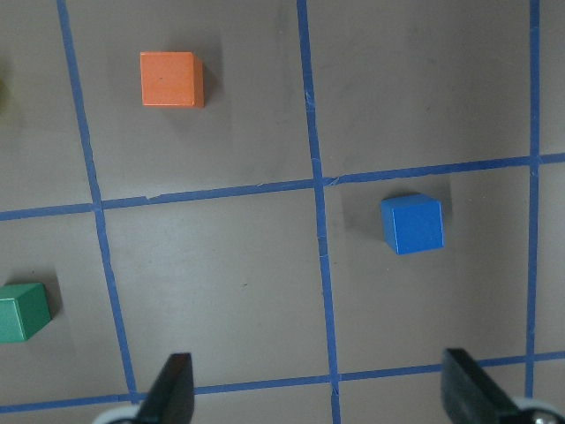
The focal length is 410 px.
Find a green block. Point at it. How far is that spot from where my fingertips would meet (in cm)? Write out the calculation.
Where the fingertips would meet: pixel (314, 359), depth ≈ 16.0 cm
Green block: pixel (24, 309), depth ≈ 43.4 cm
Forward = object depth − fingertip depth = 43.4 − 16.0 = 27.4 cm
Right of the fingertips ≈ -28.7 cm
Down from the fingertips ≈ 4.6 cm
Straight-line distance = √(forward² + right² + down²) = √(27.4² + (-28.7)² + 4.6²) = 39.9 cm
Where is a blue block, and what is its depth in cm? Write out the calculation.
Location: (412, 225)
Opposite edges: (409, 196), (416, 251)
Apparent size = √((416 − 409)² + (251 − 196)²) = 55 px
Actual size ≈ 5.8 cm
Depth = focal length × actual size ÷ apparent size = 410 × 5.8 ÷ 55 = 43.2 cm
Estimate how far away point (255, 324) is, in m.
0.483
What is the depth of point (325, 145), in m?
0.442
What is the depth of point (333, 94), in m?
0.432
